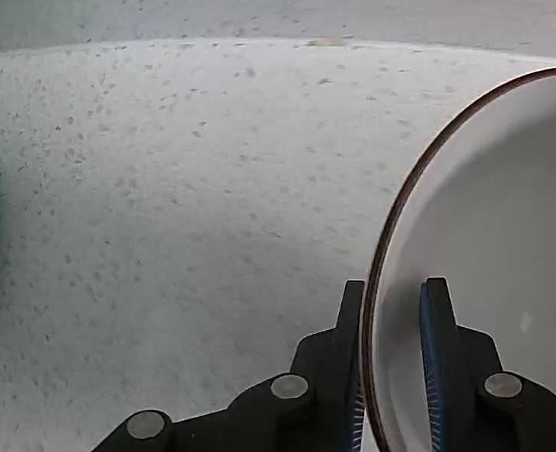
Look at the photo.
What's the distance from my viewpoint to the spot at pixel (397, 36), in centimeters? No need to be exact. 19 centimeters
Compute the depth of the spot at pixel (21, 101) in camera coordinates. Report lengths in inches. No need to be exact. 8 inches
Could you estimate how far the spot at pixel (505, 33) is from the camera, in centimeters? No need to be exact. 18 centimeters
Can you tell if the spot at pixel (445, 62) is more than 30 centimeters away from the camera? no
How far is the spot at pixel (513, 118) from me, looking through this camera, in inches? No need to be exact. 4 inches
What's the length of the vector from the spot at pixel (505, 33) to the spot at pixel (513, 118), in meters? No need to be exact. 0.10 meters
